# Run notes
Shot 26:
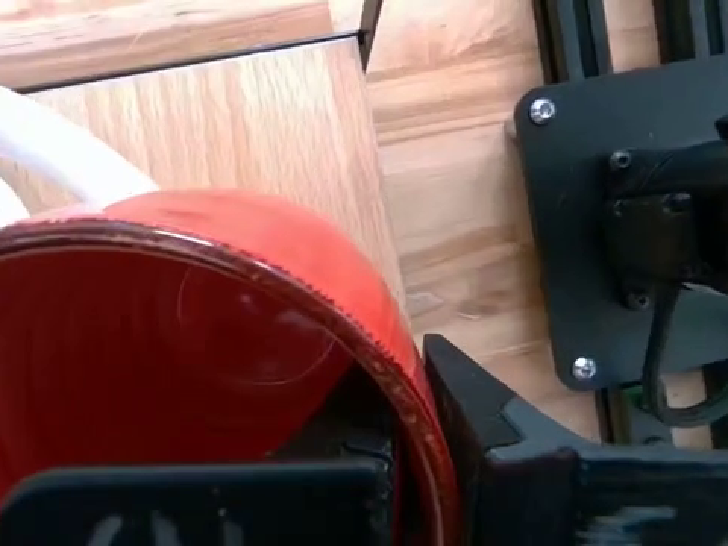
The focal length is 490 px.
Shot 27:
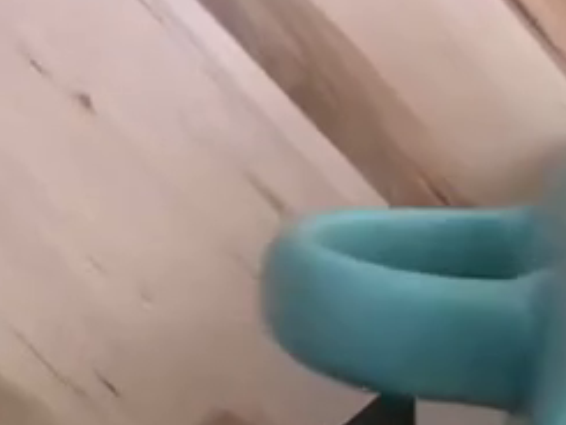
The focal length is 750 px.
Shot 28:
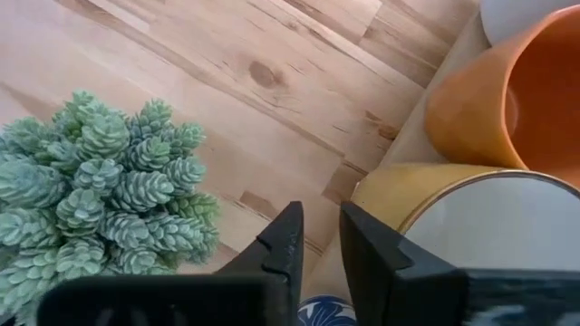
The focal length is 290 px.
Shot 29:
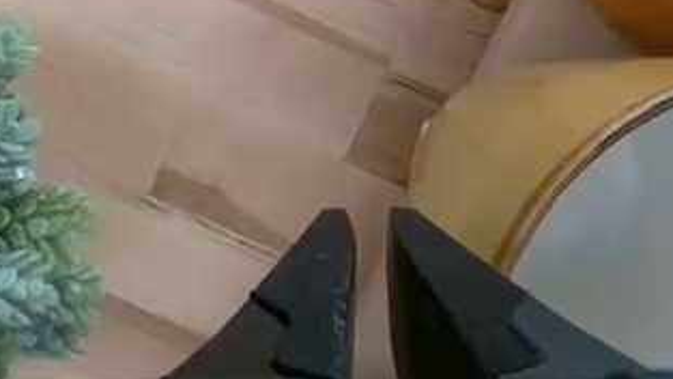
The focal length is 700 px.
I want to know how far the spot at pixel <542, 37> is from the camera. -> 21.9 centimeters
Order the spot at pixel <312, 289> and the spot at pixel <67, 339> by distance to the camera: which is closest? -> the spot at pixel <312, 289>
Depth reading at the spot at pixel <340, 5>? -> 25.8 centimeters
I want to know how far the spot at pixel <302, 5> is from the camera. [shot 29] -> 25.7 centimeters
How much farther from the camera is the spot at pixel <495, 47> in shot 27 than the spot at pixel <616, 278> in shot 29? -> 3.4 centimeters
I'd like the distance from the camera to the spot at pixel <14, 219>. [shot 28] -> 13.5 centimeters
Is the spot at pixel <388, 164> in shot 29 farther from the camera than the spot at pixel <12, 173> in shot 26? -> yes
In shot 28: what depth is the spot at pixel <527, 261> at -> 11.0 centimeters
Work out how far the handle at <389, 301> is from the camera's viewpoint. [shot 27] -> 8.3 centimeters
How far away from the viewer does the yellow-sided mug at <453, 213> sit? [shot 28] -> 10.8 centimeters
